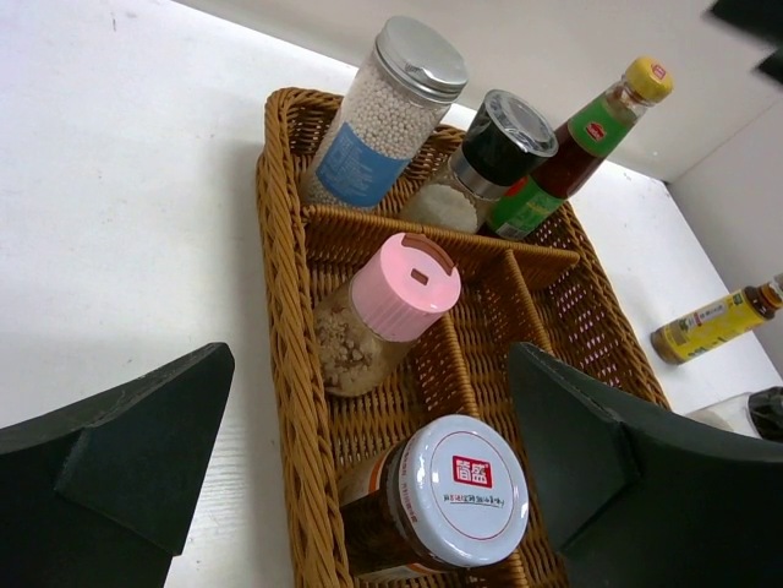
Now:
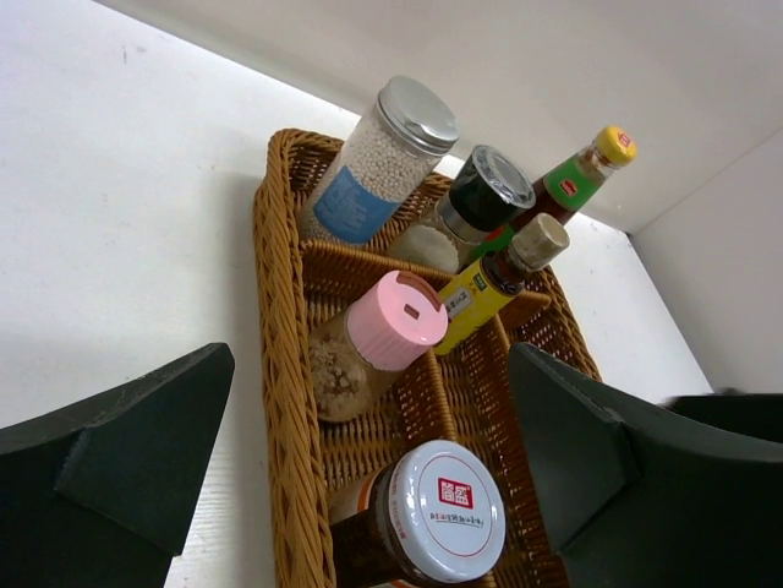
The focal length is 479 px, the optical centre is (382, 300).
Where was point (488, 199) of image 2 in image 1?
[504, 149]
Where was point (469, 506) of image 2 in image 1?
[487, 485]
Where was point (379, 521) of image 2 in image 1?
[390, 503]
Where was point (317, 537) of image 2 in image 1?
[326, 521]
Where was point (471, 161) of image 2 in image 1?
[484, 108]
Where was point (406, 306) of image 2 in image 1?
[414, 271]
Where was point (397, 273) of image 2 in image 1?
[402, 236]
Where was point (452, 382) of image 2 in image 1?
[474, 349]
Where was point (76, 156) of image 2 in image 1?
[67, 132]
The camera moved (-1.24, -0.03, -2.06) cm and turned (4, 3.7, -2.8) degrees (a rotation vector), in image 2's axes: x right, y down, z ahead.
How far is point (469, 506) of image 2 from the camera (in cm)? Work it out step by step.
Match in image 1: (487, 485)
Lens distortion: small
Corrected for the turn = (487, 485) rotated by (-4, -3.7, 2.8) degrees = (448, 526)
Disparity in x = 448 - 469 = -21 px
Pixels from centre = 448 - 382 = 66 px
Depth = (focal length × move right - pixels from centre × move ahead) / disparity = (479 × (-1.24) - 66 × (-2.06)) / (-21) = (-593.96 - (-135.96)) / (-21) = -458 / (-21) = 21.8 cm
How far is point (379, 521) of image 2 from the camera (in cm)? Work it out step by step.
Match in image 1: (390, 503)
Lens distortion: small
Corrected for the turn = (390, 503) rotated by (-4, -3.7, 2.8) degrees = (348, 543)
Disparity in x = 348 - 379 = -31 px
Pixels from centre = 348 - 382 = -34 px
Depth = (focal length × move right - pixels from centre × move ahead) / disparity = (479 × (-1.24) - (-34) × (-2.06)) / (-31) = (-593.96 - 70.04) / (-31) = -664 / (-31) = 21.4 cm
